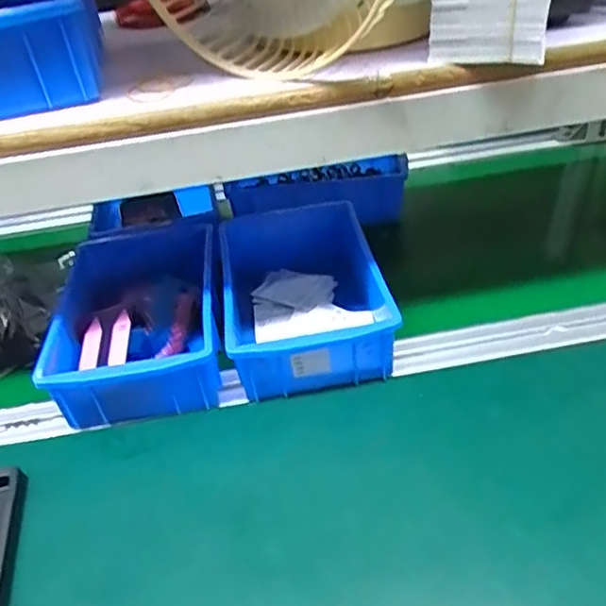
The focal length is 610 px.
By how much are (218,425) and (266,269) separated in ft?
0.58

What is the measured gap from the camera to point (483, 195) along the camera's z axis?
777 millimetres

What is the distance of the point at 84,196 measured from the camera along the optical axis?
15.78 inches

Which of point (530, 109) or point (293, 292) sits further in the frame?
point (293, 292)

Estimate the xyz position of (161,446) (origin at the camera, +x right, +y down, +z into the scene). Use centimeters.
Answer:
(-10.7, 10.8, 46.1)

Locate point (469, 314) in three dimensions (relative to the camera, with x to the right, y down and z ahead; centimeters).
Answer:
(15.6, 1.1, 57.2)

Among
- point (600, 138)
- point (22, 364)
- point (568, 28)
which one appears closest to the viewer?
point (568, 28)

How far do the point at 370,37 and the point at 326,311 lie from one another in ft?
0.76

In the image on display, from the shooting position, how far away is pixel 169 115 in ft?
1.21

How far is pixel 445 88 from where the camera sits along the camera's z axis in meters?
0.39

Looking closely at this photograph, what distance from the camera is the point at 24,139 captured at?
14.70 inches

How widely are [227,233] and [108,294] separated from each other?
13.5 centimetres

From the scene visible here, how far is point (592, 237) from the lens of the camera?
84.8 cm

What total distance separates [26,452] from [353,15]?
0.39 m

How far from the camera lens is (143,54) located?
52.0 centimetres

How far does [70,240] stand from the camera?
67.7cm

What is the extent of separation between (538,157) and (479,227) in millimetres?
111

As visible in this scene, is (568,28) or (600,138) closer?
(568,28)

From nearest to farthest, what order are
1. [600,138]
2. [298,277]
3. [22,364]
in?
[22,364]
[298,277]
[600,138]

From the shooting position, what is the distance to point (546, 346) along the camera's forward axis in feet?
1.66

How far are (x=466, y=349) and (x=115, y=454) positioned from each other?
291mm

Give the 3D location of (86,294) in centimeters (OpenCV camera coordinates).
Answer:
(-21.0, -0.9, 59.2)

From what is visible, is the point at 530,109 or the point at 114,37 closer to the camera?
the point at 530,109
